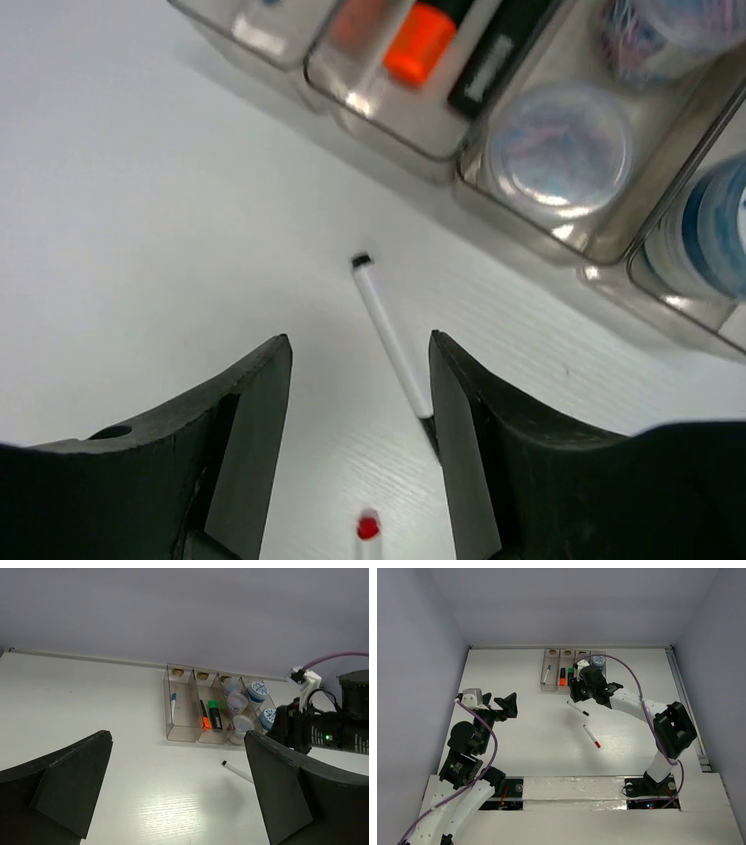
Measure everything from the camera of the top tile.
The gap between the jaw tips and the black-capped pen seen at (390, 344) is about 10.2 centimetres.
